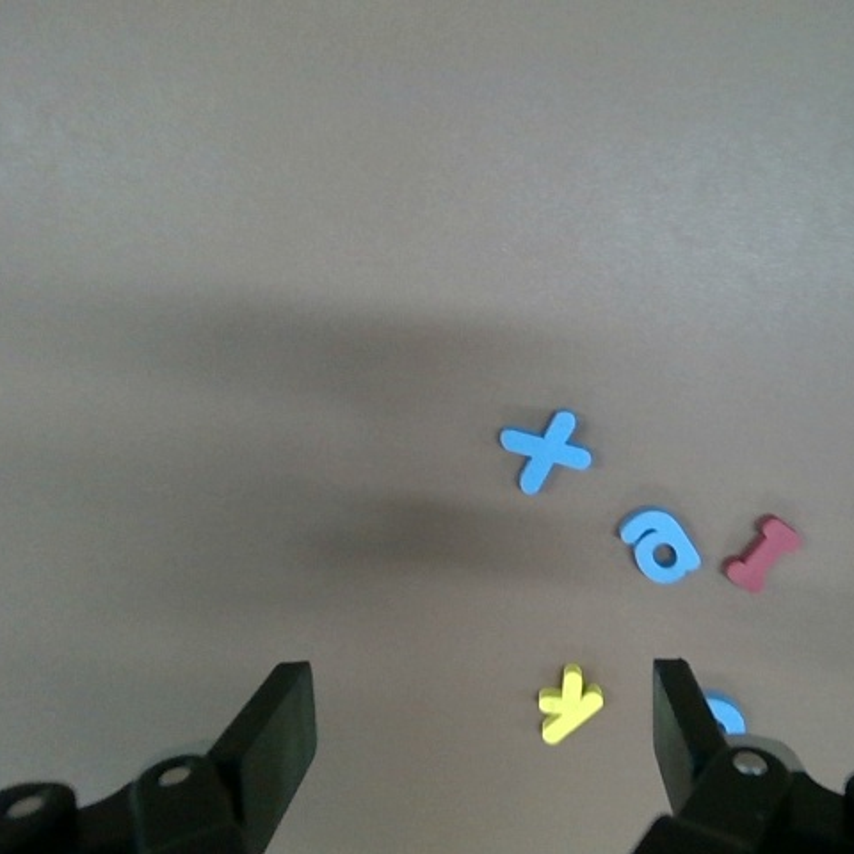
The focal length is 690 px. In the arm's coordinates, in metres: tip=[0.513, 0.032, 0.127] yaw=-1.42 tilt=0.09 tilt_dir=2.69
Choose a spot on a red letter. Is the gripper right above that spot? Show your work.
Red letter: at (758, 554)
Spot straight below the gripper: (516, 510)
Gap right in the image ≈ 0.101 m
Gap up in the image ≈ -0.016 m
Image right, in the arm's axes = (cos(yaw), sin(yaw)) = (cos(-1.42), sin(-1.42)) = (0.150, -0.989)
Image up, in the arm's axes = (-sin(yaw), cos(yaw)) = (0.989, 0.150)
Move = gap right * image right + gap up * image up = 0.101 * (0.150, -0.989) + (-0.016) * (0.989, 0.150) = (-0.001, -0.102) m
Target = tip + move = (0.513, 0.032) + (-0.001, -0.102) = (0.512, -0.070) m
Length of the move = sqrt((-0.001)^2 + (-0.102)^2) = 0.102 m
Lined up (within 0.02 m)? 0.102 >= 0.02, so no
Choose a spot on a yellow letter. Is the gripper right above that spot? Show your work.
Yellow letter: at (570, 708)
Spot straight below the gripper: (516, 510)
Gap right in the image ≈ 0.023 m
Gap up in the image ≈ -0.090 m
Image right, in the arm's axes = (cos(yaw), sin(yaw)) = (cos(-1.42), sin(-1.42)) = (0.150, -0.989)
Image up, in the arm's axes = (-sin(yaw), cos(yaw)) = (0.989, 0.150)
Move = gap right * image right + gap up * image up = 0.023 * (0.150, -0.989) + (-0.090) * (0.989, 0.150) = (-0.086, -0.036) m
Target = tip + move = (0.513, 0.032) + (-0.086, -0.036) = (0.427, -0.004) m
Length of the move = sqrt((-0.086)^2 + (-0.036)^2) = 0.093 m
Lined up (within 0.02 m)? 0.093 >= 0.02, so no
